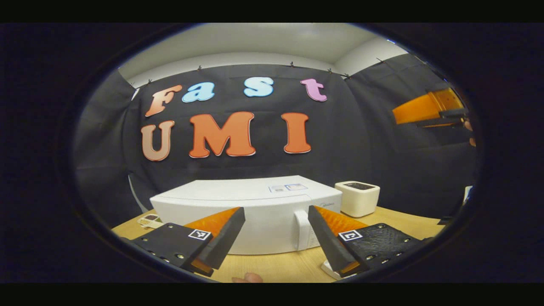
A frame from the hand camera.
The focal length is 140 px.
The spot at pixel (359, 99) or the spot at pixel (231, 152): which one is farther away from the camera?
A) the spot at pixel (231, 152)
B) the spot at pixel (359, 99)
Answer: B
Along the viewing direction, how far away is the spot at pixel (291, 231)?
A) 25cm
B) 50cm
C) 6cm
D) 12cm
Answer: A
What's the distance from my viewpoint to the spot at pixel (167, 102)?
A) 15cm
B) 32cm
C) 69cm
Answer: C
